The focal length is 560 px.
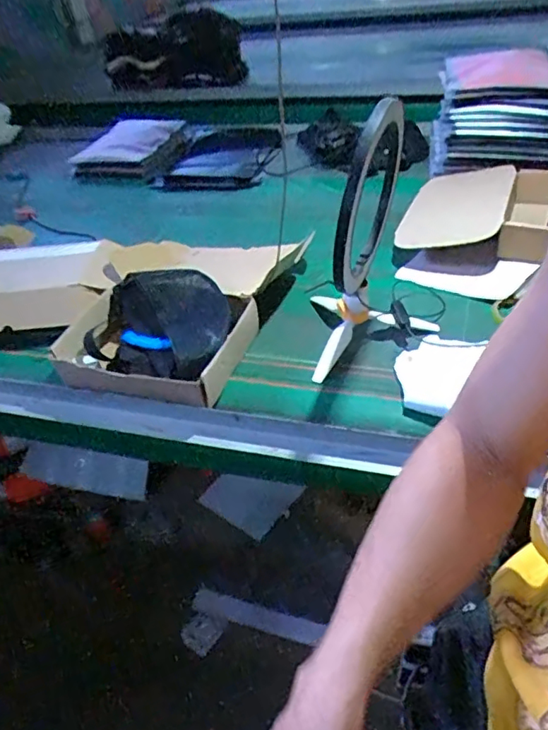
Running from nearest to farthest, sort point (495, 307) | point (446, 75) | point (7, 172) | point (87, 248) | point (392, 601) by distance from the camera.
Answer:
1. point (392, 601)
2. point (495, 307)
3. point (87, 248)
4. point (446, 75)
5. point (7, 172)

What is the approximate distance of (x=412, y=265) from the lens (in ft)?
3.381

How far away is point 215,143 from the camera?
1592 millimetres

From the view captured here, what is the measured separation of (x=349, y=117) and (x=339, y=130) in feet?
0.305

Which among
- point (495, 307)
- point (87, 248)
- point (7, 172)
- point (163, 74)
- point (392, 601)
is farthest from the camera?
point (163, 74)

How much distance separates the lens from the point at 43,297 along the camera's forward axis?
0.945 m

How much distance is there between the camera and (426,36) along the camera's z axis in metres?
2.292

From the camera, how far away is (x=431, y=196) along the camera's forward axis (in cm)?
120.0

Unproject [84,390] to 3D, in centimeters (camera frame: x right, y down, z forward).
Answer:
(-27.9, 3.8, 81.9)

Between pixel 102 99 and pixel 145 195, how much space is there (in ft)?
3.882

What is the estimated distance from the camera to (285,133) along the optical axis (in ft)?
5.209

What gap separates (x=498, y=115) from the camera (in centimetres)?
120.0

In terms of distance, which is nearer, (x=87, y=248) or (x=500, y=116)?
(x=87, y=248)

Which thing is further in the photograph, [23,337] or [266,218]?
[266,218]

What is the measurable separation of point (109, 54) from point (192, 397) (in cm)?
203.3

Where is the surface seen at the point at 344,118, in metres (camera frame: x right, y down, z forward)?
(0.203, -0.705, 1.590)

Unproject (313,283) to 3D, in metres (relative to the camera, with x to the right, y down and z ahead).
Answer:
(0.074, -0.153, 1.045)

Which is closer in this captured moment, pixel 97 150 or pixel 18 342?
pixel 18 342

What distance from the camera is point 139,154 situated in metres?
1.510

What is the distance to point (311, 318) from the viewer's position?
3.382ft

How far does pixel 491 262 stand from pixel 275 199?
0.711 metres

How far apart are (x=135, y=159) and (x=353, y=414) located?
1.076 m

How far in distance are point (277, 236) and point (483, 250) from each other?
743 millimetres
